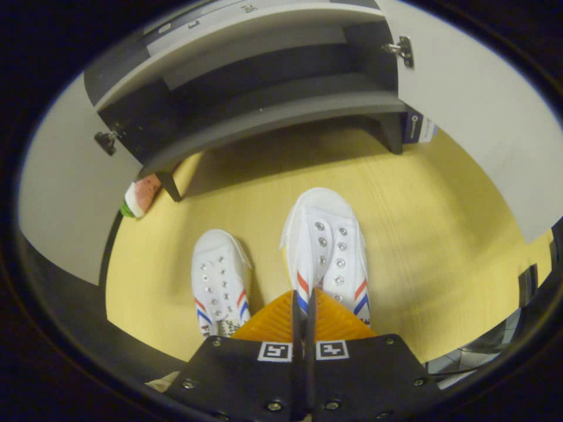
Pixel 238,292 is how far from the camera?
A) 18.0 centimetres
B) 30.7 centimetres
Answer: A
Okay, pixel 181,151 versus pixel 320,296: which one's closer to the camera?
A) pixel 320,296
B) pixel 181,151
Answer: A
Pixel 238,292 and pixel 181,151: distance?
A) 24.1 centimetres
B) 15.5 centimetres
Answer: A
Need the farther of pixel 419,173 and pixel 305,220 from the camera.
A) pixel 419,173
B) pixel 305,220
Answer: A
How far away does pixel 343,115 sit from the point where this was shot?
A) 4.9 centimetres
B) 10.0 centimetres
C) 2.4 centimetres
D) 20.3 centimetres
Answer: D
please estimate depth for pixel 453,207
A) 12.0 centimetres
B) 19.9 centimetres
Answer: B
